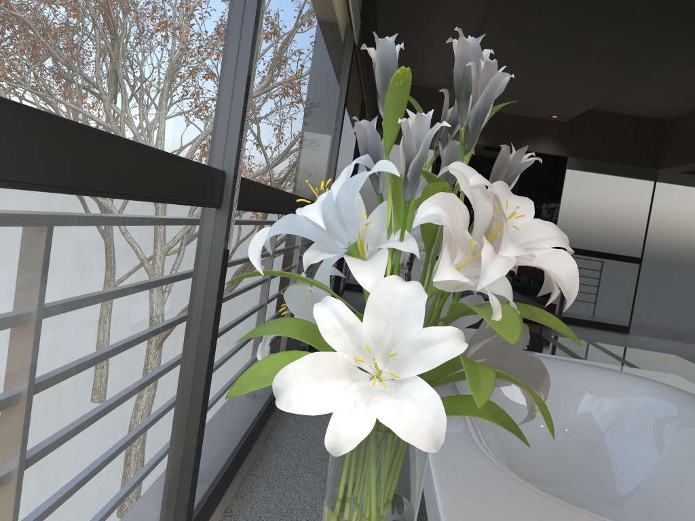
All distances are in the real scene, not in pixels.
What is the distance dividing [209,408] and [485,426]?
1.27 metres

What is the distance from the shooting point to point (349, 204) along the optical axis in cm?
74

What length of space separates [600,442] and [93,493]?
207 centimetres

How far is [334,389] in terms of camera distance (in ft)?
2.25

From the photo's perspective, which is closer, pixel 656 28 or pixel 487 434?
pixel 487 434

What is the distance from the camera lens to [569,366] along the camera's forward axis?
2.79m

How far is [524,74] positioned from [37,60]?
1016cm

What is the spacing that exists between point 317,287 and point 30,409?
293cm

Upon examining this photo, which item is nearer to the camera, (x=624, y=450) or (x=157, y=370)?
(x=624, y=450)

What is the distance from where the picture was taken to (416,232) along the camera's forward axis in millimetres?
975

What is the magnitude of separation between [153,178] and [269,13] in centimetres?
1102

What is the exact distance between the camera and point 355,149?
4.11 m

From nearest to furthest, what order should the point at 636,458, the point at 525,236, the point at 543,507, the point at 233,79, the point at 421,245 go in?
the point at 525,236 → the point at 421,245 → the point at 543,507 → the point at 636,458 → the point at 233,79

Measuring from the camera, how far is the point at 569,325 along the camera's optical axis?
408cm

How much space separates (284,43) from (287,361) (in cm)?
906

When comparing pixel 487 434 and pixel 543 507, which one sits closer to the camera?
pixel 543 507

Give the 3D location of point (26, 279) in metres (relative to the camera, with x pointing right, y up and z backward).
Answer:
(-1.75, -0.13, -3.28)

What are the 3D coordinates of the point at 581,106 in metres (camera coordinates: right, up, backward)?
(1.56, 0.99, -4.01)

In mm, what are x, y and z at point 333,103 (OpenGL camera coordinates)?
(-129, 1405, -5595)

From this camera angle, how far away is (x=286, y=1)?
259 centimetres

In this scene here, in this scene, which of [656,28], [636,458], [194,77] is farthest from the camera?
[194,77]

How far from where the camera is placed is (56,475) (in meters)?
1.62

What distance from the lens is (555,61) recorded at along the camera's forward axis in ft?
13.1
